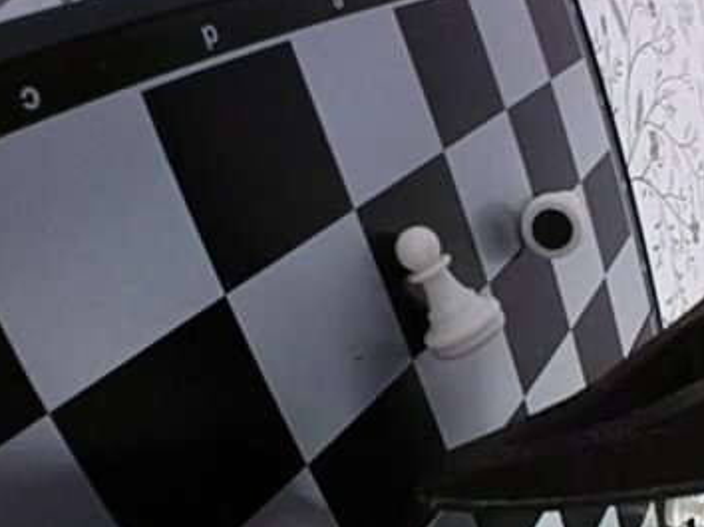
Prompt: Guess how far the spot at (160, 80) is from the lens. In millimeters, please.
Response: approx. 91 millimeters

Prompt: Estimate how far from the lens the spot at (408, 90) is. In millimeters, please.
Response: approx. 133 millimeters

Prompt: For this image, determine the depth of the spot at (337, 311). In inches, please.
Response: approx. 4.5 inches

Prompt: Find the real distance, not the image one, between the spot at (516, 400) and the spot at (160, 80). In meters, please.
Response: approx. 0.109 meters

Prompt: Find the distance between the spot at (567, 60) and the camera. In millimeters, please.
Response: approx. 193 millimeters

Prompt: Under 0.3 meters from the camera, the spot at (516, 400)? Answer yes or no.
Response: yes

